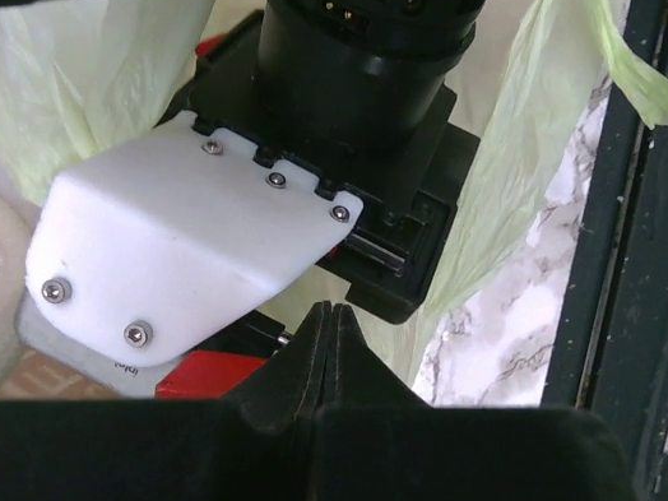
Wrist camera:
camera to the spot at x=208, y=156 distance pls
13.4 centimetres, roughly.
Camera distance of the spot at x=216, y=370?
Approximately 11.1 centimetres.
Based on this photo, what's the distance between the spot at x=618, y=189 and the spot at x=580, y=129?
Somewhere around 5.1 centimetres.
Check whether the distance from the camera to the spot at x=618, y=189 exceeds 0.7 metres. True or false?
False
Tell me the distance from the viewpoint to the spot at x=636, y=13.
It's roughly 33.2 centimetres from the lens.
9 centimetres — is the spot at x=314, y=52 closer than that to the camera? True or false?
False
